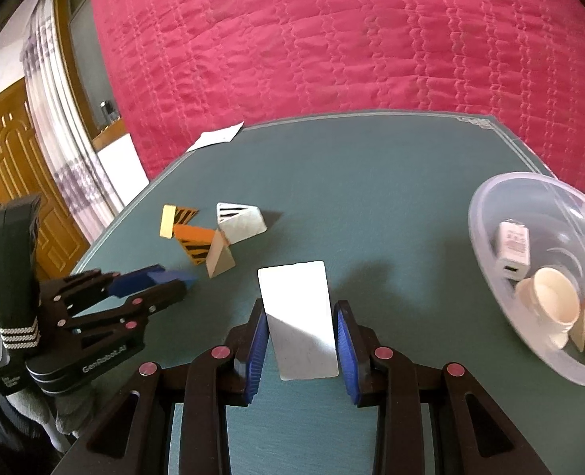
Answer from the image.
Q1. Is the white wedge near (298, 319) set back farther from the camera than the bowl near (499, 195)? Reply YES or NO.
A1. NO

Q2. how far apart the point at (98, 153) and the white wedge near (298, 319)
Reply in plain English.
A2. roughly 83.7 in

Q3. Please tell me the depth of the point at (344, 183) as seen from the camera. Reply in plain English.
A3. The camera is 11.1 in from the point at (344, 183).

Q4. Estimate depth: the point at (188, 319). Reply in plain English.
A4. That's 7.4 in.

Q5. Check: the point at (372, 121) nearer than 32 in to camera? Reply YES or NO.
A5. YES

